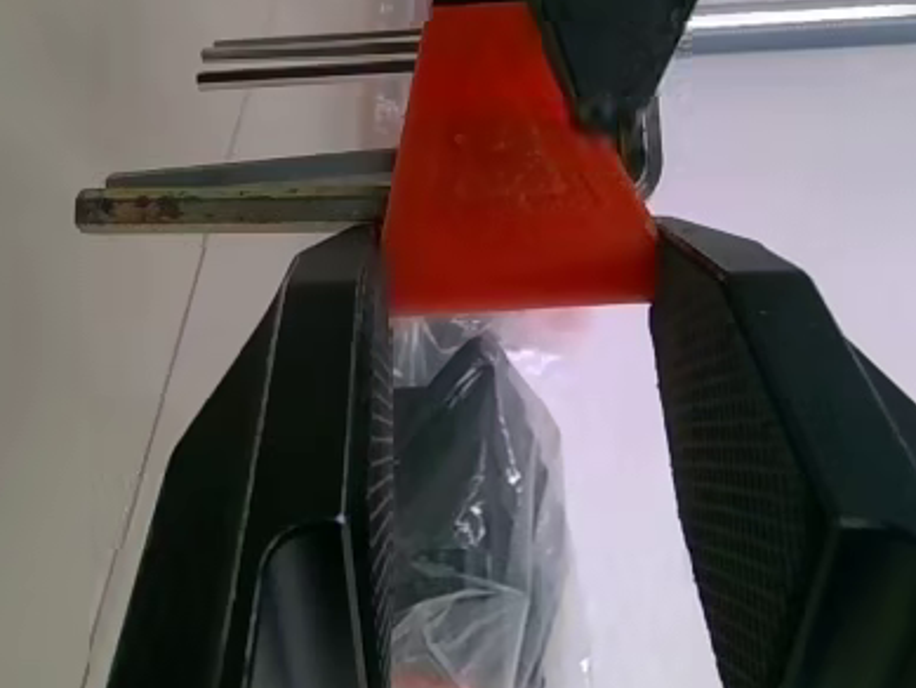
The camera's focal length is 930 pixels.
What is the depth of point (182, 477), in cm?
6.4
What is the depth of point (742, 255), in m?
0.081
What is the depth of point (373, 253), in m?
0.092
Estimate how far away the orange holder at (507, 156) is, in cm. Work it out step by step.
Actual size ≈ 2.4 cm
Edges: (397, 162), (616, 151)
Size in the image = √((616 - 397)² + (162 - 151)²) = 219 px
Distance = focal length · actual size / size in the image = 930 · 2.4 / 219 = 10.2 cm
